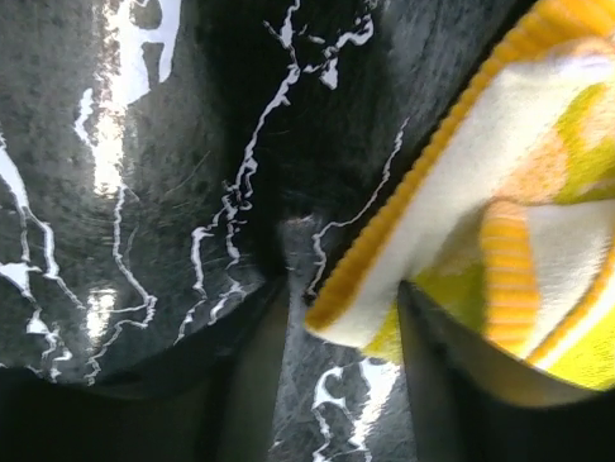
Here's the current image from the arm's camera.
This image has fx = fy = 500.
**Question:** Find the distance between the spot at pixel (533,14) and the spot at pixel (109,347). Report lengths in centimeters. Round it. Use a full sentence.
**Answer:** The spot at pixel (533,14) and the spot at pixel (109,347) are 15 cm apart.

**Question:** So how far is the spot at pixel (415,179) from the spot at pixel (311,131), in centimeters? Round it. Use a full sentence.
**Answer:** A straight line from the spot at pixel (415,179) to the spot at pixel (311,131) would be 3 cm long.

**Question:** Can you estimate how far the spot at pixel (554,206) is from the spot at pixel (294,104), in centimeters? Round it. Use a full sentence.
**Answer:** The estimated distance from the spot at pixel (554,206) to the spot at pixel (294,104) is 7 cm.

